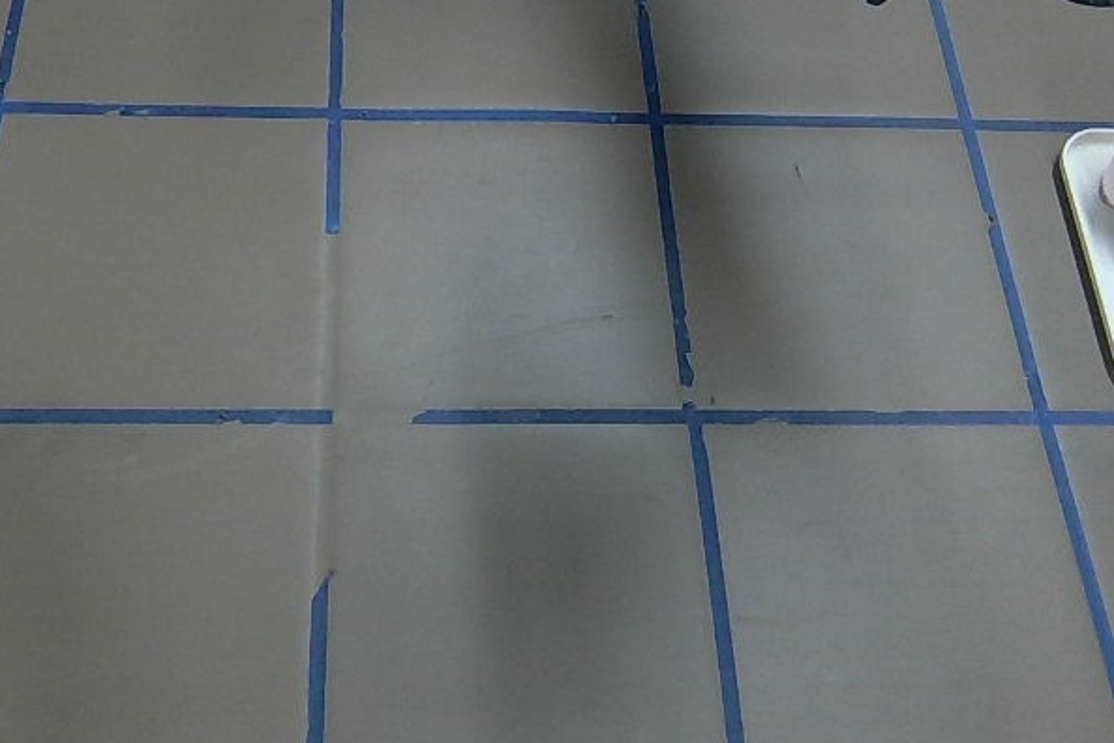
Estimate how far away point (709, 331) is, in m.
0.90
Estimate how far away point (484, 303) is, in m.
0.90
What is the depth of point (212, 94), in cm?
97.2
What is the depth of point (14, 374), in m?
0.86
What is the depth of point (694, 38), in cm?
102.6
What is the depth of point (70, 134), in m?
0.95
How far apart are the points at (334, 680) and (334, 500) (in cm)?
11.0
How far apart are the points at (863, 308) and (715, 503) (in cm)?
18.5
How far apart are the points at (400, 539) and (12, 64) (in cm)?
46.4
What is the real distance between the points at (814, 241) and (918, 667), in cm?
29.5
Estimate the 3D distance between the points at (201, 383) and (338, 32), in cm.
29.9
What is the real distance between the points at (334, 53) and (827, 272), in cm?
39.6
